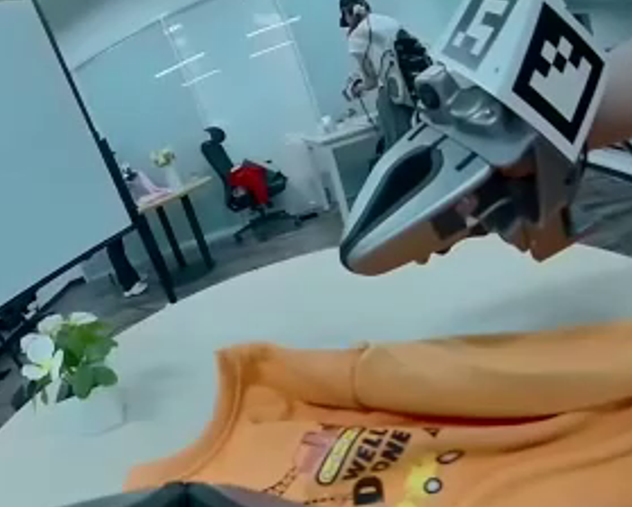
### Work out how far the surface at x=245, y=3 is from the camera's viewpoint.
~10.2 feet

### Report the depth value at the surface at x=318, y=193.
~12.1 feet

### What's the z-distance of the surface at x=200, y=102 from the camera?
~10.9 feet

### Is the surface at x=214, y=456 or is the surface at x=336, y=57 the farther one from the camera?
the surface at x=336, y=57

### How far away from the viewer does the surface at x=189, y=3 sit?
~9.8 feet

